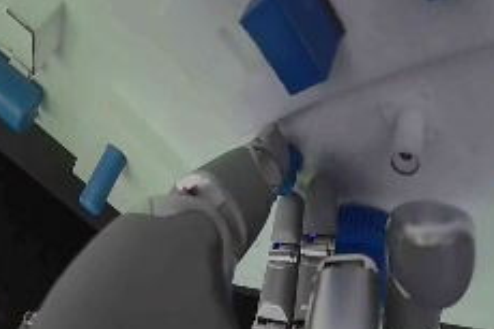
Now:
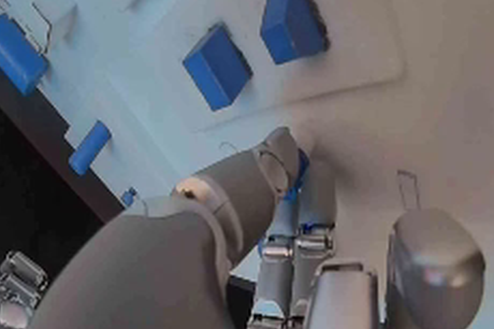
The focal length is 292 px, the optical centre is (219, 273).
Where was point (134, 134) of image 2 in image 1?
[155, 154]
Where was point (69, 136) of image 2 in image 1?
[78, 170]
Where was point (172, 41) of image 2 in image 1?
[207, 8]
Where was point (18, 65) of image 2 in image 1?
[6, 99]
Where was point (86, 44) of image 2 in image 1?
[83, 50]
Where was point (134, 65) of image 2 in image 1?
[148, 62]
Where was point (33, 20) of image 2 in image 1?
[13, 36]
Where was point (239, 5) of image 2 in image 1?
out of view
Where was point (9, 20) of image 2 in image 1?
out of view
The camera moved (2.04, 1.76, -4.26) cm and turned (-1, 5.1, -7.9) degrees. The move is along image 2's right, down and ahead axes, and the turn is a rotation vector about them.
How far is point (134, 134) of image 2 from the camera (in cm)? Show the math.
In image 1: (155, 154)
Lens distortion: too large to triangulate
Depth by eye ≈ 20.3 cm
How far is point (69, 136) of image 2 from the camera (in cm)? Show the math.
In image 1: (78, 170)
Lens distortion: too large to triangulate
Depth by eye ≈ 28.7 cm
